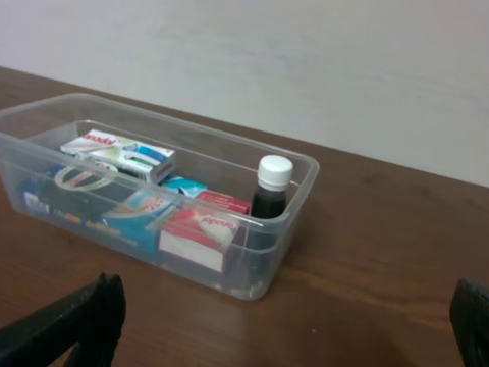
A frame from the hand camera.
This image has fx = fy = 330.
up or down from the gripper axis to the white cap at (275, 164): down
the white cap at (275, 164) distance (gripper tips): 20 centimeters
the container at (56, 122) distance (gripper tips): 40 centimeters
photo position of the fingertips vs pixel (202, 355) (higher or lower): higher
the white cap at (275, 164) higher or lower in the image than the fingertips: higher
